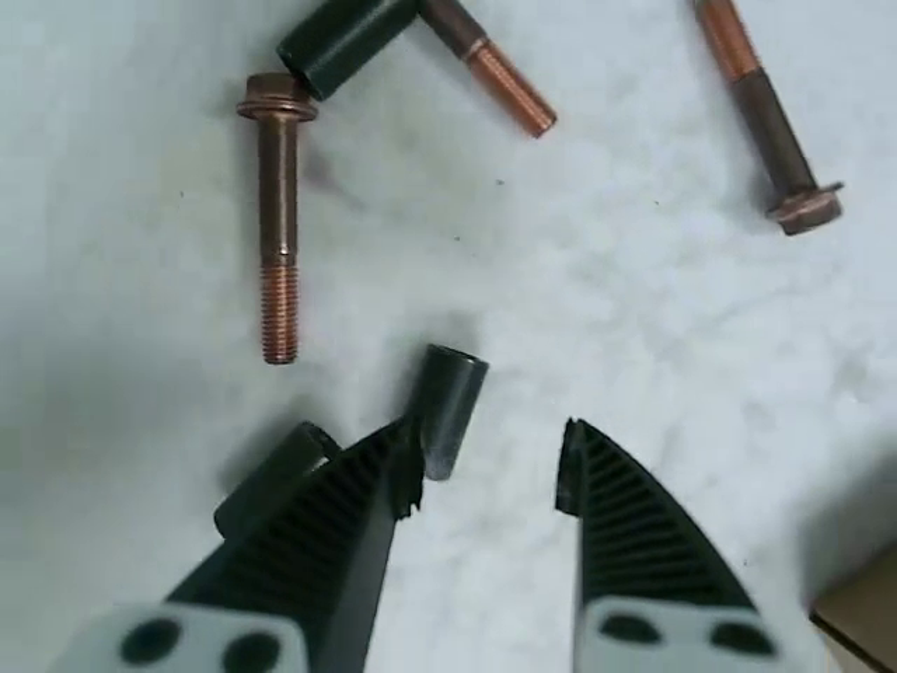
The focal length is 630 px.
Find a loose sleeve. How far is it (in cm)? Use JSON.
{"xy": [454, 407], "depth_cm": 15.9}
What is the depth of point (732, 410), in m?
0.180
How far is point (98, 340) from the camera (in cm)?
16.2
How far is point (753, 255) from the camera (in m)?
0.177
